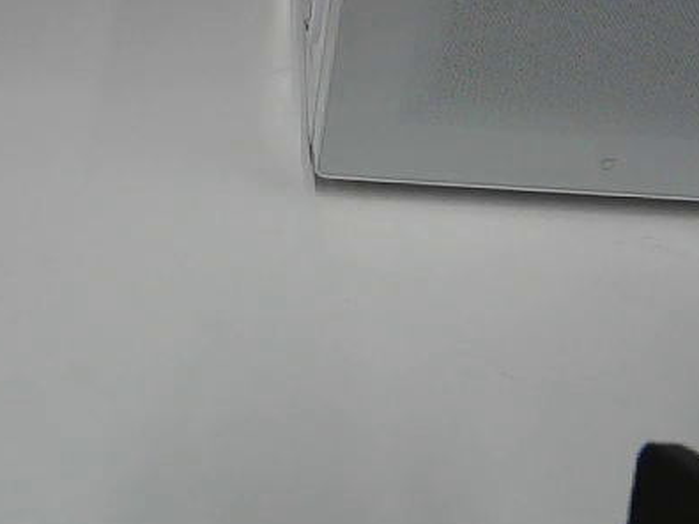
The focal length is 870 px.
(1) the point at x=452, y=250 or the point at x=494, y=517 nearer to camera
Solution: The point at x=494, y=517.
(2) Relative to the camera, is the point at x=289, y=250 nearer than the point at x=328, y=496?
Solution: No.
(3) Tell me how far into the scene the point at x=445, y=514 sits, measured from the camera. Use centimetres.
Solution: 39.6 cm.
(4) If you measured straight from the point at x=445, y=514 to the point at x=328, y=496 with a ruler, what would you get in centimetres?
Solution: 5.3 cm.
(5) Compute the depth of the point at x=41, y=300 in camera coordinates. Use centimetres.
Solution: 45.1 cm.
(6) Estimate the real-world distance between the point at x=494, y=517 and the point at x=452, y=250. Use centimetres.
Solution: 16.7 cm.
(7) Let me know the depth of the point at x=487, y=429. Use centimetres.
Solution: 43.1 cm.
